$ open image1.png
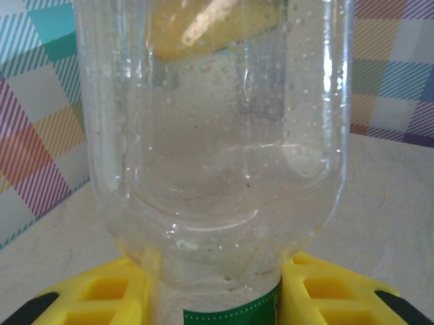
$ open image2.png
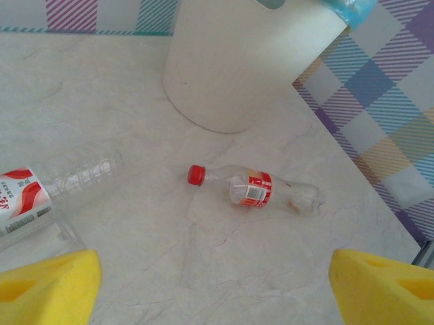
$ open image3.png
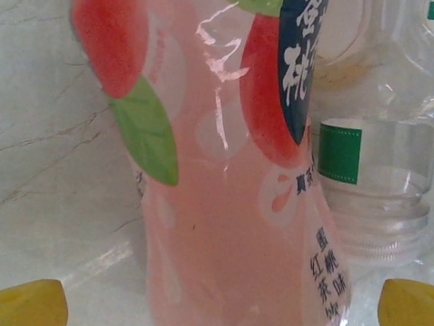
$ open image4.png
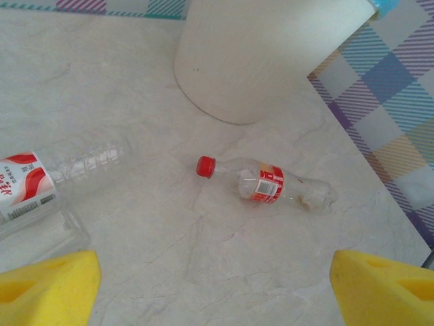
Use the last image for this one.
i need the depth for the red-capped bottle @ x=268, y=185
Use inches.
Somewhere near 15.5 in.
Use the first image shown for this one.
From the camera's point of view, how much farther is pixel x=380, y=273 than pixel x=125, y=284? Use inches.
That's about 12.5 in.
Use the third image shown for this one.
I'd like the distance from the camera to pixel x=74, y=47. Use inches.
4.6 in or so.
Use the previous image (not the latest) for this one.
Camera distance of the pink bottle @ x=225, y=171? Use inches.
Roughly 3.2 in from the viewpoint.
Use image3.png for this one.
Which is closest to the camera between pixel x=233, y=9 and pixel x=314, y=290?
Should be pixel x=233, y=9.
